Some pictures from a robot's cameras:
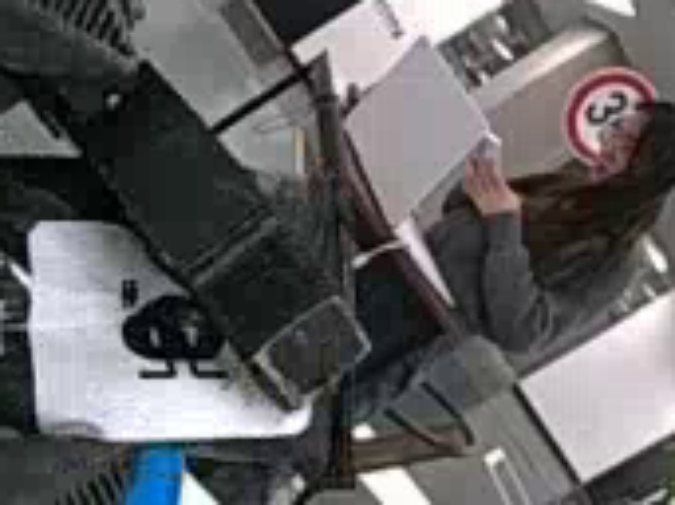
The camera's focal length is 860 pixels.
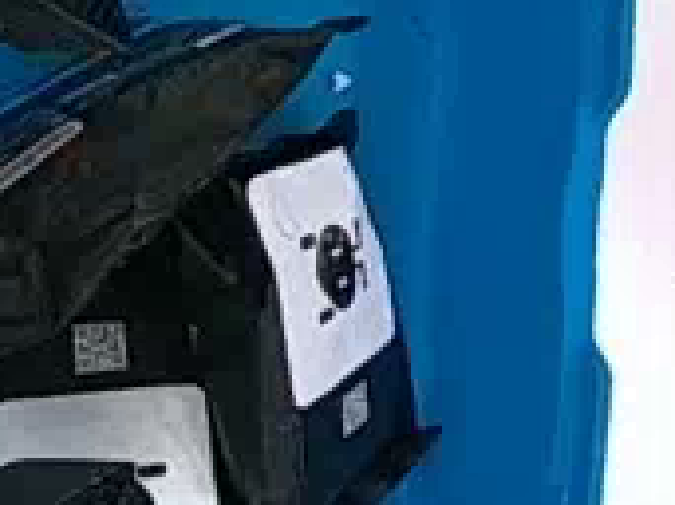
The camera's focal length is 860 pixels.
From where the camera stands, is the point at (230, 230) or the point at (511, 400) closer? The point at (230, 230)
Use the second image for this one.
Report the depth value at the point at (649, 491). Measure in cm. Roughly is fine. Approx. 36 centimetres
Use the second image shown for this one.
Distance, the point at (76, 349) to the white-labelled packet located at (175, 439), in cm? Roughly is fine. Approx. 4 centimetres
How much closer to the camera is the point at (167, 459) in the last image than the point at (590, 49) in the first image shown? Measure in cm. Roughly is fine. 676 centimetres
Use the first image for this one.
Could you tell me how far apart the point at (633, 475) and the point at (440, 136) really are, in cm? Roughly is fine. Approx. 790 centimetres
